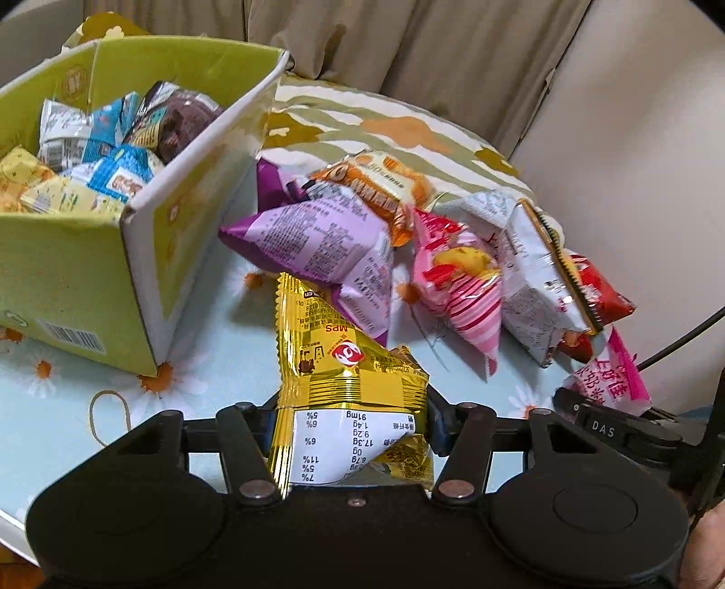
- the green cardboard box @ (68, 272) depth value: 0.100 metres
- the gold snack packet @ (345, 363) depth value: 0.123 metres
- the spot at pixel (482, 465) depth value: 0.068 metres
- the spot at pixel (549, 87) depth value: 1.041 metres
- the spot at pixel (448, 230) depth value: 0.261 metres
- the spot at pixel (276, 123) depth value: 0.761 metres
